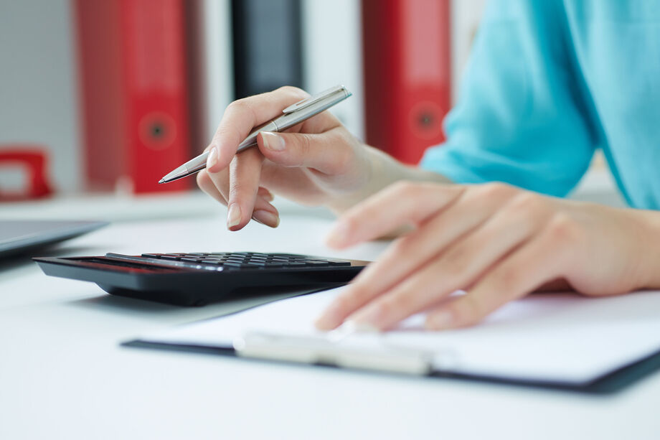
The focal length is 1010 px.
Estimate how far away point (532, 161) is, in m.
0.94
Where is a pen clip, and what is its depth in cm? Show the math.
Location: (316, 98)
Endpoints: (282, 111), (345, 87)
Size in pixels = sqrt((345 - 282)^2 + (111 - 87)^2) = 67 px
Real size ≈ 4.6 cm
Depth = focal length * real size / size in pixels = 1010 * 4.6 / 67 = 69.3 cm
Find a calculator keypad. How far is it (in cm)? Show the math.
Location: (248, 260)
Endpoints: (142, 256), (350, 263)
Size in pixels = sqrt((350 - 142)^2 + (263 - 256)^2) = 208 px
Real size ≈ 11.6 cm
Depth = focal length * real size / size in pixels = 1010 * 11.6 / 208 = 56.3 cm
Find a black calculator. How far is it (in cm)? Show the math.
Location: (203, 275)
Endpoints: (39, 266), (361, 269)
Size in pixels = sqrt((361 - 39)^2 + (269 - 266)^2) = 322 px
Real size ≈ 17.1 cm
Depth = focal length * real size / size in pixels = 1010 * 17.1 / 322 = 53.6 cm
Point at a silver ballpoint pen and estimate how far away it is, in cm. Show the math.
Location: (272, 125)
Endpoints: (158, 181), (346, 90)
Size in pixels = sqrt((346 - 158)^2 + (181 - 90)^2) = 209 px
Real size ≈ 14.1 cm
Depth = focal length * real size / size in pixels = 1010 * 14.1 / 209 = 68.1 cm
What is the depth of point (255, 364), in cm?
43.1
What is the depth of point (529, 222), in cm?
47.3
